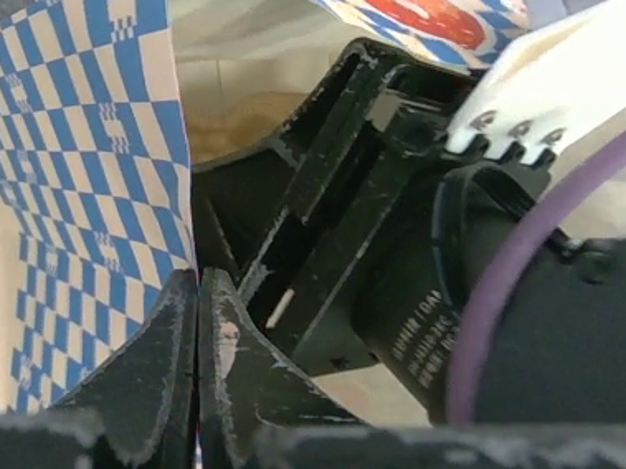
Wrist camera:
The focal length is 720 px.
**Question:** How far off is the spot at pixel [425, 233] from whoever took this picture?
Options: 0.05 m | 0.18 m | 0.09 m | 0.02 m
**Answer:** 0.18 m

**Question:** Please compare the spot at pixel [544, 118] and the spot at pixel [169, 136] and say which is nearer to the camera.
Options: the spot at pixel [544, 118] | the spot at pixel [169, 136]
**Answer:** the spot at pixel [169, 136]

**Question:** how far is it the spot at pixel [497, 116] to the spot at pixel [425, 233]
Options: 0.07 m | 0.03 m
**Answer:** 0.03 m

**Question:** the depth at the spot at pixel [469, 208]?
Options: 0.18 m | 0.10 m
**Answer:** 0.18 m

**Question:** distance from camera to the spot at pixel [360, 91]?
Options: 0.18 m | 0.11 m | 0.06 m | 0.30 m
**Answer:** 0.18 m

